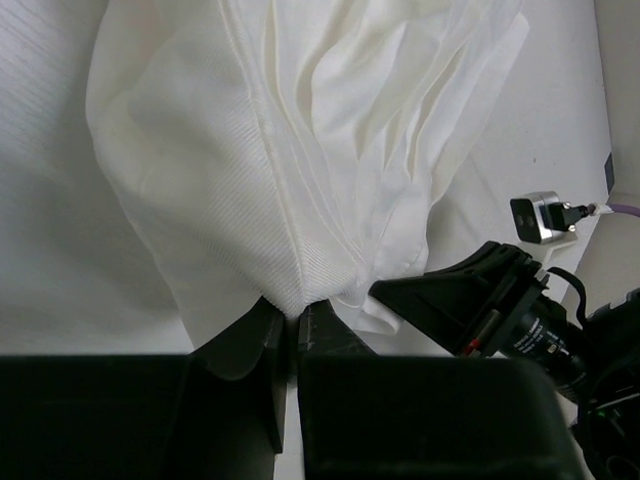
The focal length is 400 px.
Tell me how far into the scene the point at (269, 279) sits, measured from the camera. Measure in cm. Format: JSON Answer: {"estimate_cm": 11.3}
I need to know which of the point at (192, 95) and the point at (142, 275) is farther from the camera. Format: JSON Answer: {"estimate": "point at (142, 275)"}
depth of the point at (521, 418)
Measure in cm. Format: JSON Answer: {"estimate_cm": 3.1}
